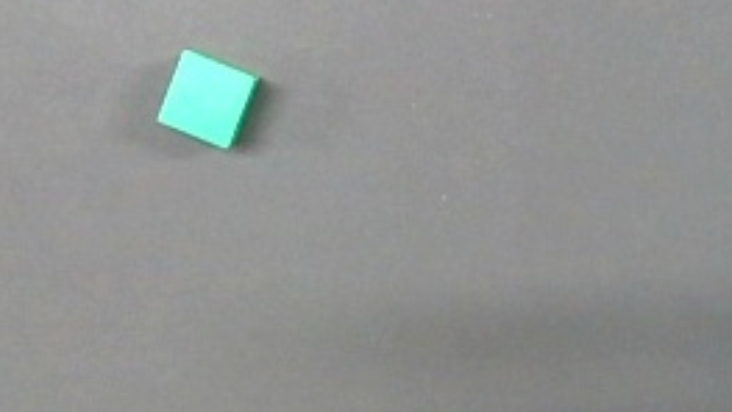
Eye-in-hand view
For the cube at (x=210, y=90), is its width over 1.7 cm?
(1) Yes (2) No
Answer: (1) Yes
So how far away from us is the cube at (x=210, y=90) in this picture?
(1) 88.7 cm (2) 157.1 cm (3) 50.1 cm (4) 28.3 cm
Answer: (3) 50.1 cm
